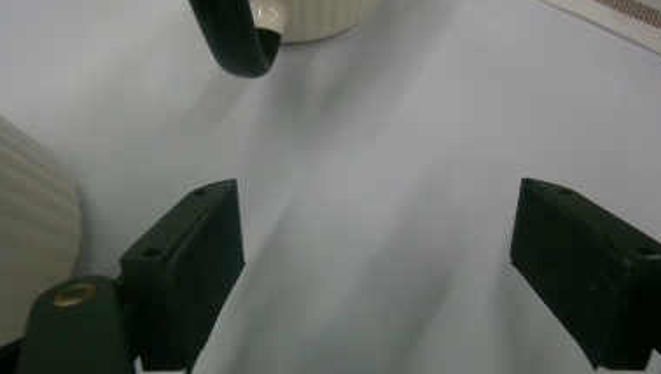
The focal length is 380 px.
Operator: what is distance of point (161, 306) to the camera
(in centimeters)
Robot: 6.3 centimeters
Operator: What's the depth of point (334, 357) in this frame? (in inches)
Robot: 4.4 inches
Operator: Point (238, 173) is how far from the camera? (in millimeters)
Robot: 133 millimeters
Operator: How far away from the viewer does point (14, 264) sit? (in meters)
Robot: 0.091 meters
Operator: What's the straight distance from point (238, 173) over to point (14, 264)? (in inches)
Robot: 2.5 inches
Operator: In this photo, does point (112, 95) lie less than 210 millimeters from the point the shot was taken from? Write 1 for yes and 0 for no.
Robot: 1
